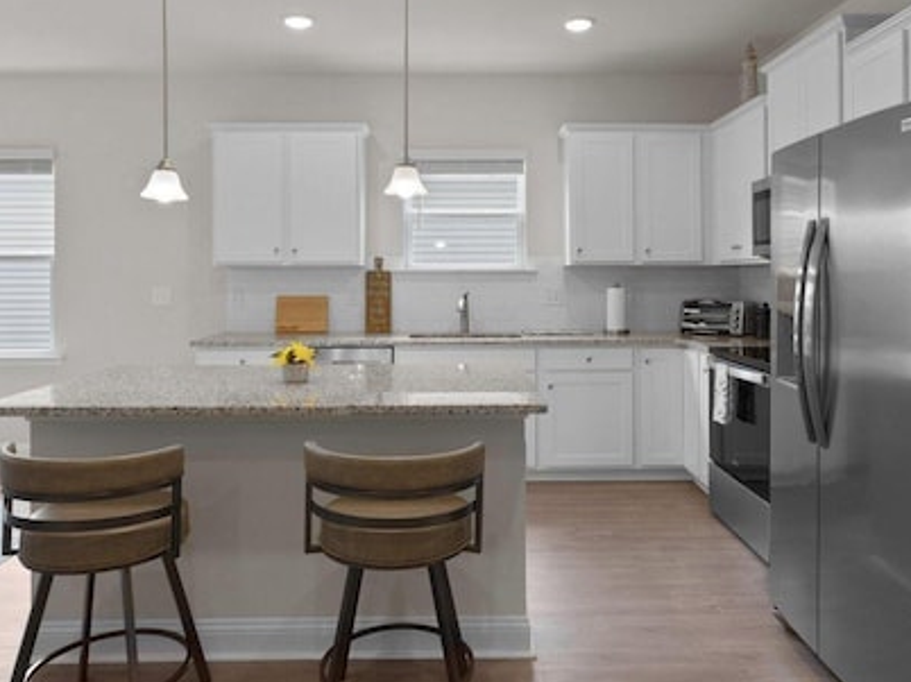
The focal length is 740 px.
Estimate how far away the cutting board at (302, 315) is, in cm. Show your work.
Endpoints: (274, 315), (329, 315)
Actual span ≈ 39.0 cm
Span in pixels = 329 − 274 = 55 px
Depth = focal length × actual span / span in pixels = 740 × 39.0 / 55 = 524.7 cm
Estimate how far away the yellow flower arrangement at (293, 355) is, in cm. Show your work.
Endpoints: (271, 355), (315, 353)
Actual span ≈ 15.6 cm
Span in pixels = √((315 − 271)² + (355 − 353)²) = 44 px
Depth = focal length × actual span / span in pixels = 740 × 15.6 / 44 = 262.4 cm
